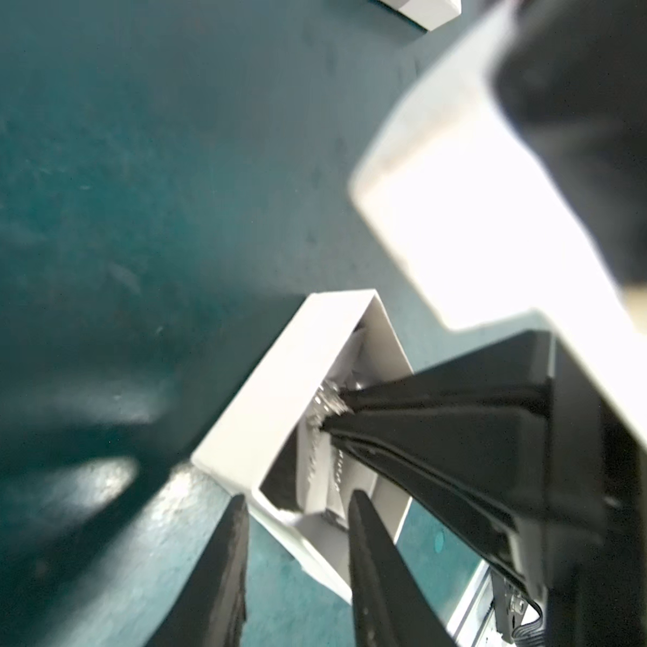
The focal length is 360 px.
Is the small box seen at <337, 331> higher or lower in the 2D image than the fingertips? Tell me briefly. In the 2D image, the small box seen at <337, 331> appears higher than the fingertips.
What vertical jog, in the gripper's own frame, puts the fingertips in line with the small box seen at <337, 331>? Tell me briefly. Move 0.027 m up.
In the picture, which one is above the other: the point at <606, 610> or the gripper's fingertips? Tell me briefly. The gripper's fingertips appear above the point at <606, 610> in the picture.
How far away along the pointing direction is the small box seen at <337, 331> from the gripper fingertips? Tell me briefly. Approx. 0.044 m.
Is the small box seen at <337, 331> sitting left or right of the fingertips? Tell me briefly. Right, no doubt.
